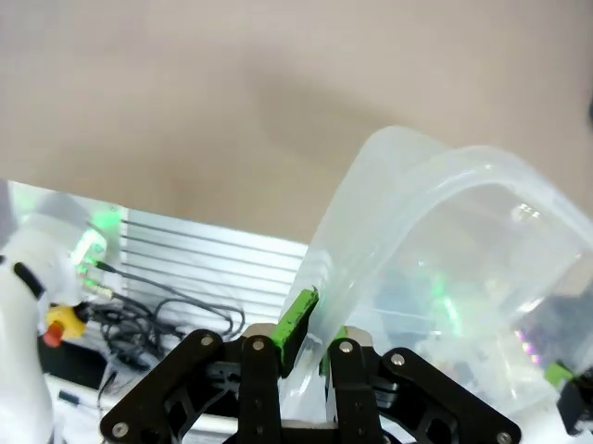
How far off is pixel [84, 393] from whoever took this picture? Around 26.7 in.
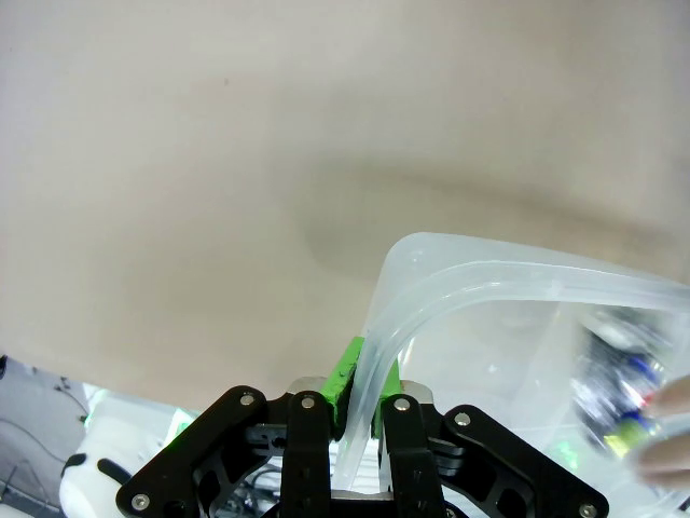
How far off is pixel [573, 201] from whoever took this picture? Around 13.3 in.
